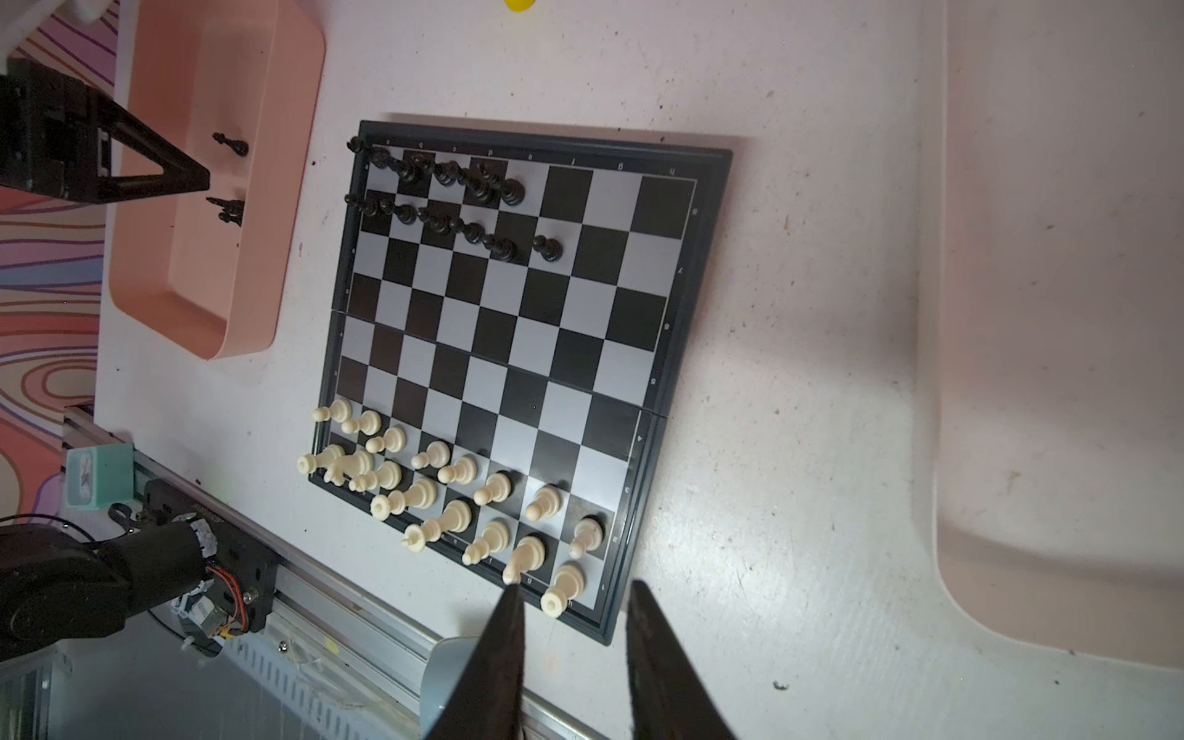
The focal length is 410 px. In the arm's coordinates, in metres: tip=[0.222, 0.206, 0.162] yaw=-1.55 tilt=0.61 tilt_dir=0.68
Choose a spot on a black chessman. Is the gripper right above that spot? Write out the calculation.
Black chessman: pixel (549, 248)
Going straight down, the gripper lands at: (672, 465)
Error right in the image ≈ -0.060 m
Error up in the image ≈ 0.112 m
Image right, in the arm's axes = (cos(yaw), sin(yaw)) = (cos(-1.55), sin(-1.55)) = (0.021, -1.000)
Image up, in the arm's axes = (-sin(yaw), cos(yaw)) = (1.000, 0.021)
Move = error right × image right + error up × image up = -0.060 × (0.021, -1.000) + 0.112 × (1.000, 0.021) = (0.111, 0.062) m
Target = tip + move = (0.222, 0.206) + (0.111, 0.062) = (0.333, 0.268) m
Length of the move = √(0.111² + 0.062²) = 0.127 m
Lined up (within 0.02 m)? 0.127 ≥ 0.02, so no
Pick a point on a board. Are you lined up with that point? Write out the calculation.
Board: pixel (520, 358)
Going straight down, the gripper lands at: (672, 465)
Error right in the image ≈ -0.085 m
Error up in the image ≈ 0.057 m
Image right, in the arm's axes = (cos(yaw), sin(yaw)) = (cos(-1.55), sin(-1.55)) = (0.021, -1.000)
Image up, in the arm's axes = (-sin(yaw), cos(yaw)) = (1.000, 0.021)
Move = error right × image right + error up × image up = -0.085 × (0.021, -1.000) + 0.057 × (1.000, 0.021) = (0.055, 0.086) m
Target = tip + move = (0.222, 0.206) + (0.055, 0.086) = (0.277, 0.292) m
Length of the move = √(0.055² + 0.086²) = 0.102 m
Lined up (within 0.02 m)? 0.102 ≥ 0.02, so no
